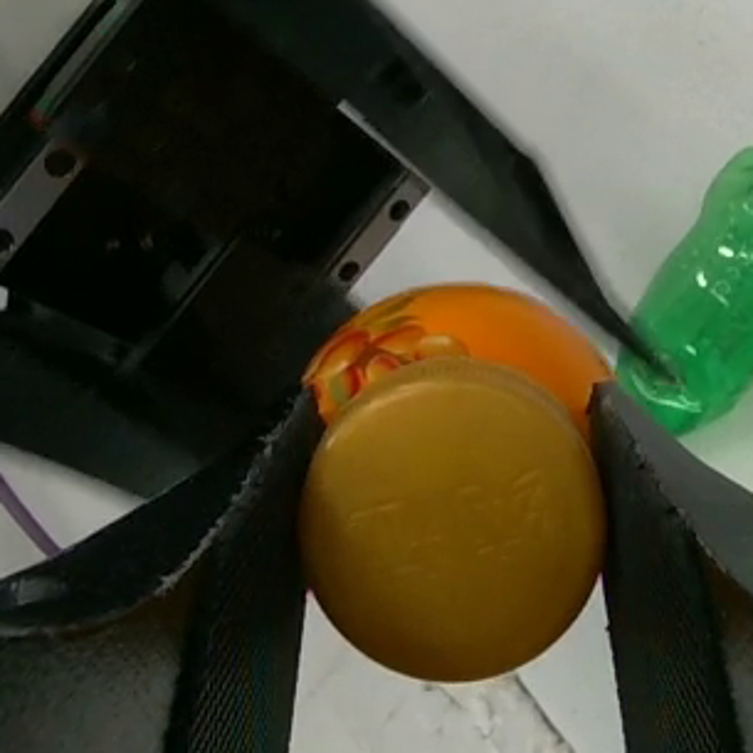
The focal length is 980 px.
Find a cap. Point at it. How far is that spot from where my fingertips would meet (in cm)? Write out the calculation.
Where the fingertips would meet: at (460, 379), depth ≈ 14.9 cm
Cap: at (453, 499), depth ≈ 11.8 cm
Forward = object depth - fingertip depth = 11.8 - 14.9 = -3.1 cm
Right of the fingertips ≈ -0.1 cm
Down from the fingertips ≈ 1.1 cm
Distance = √(forward² + right² + down²) = √((-3.1)² + (-0.1)² + 1.1²) = 3.3 cm
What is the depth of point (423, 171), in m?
0.191
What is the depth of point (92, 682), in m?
0.056
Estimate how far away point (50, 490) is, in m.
0.656
